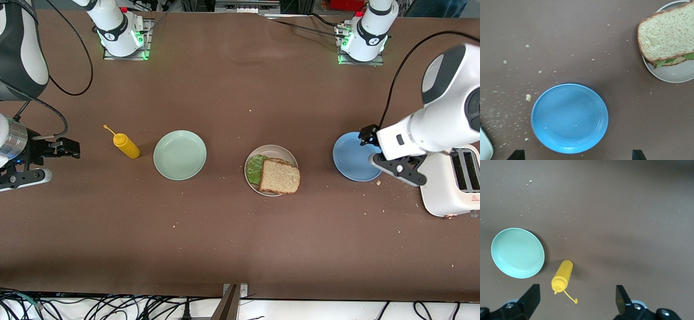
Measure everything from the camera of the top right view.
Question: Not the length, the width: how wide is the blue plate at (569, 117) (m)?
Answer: Probably around 0.200 m.

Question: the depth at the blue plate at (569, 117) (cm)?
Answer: Roughly 48.9 cm.

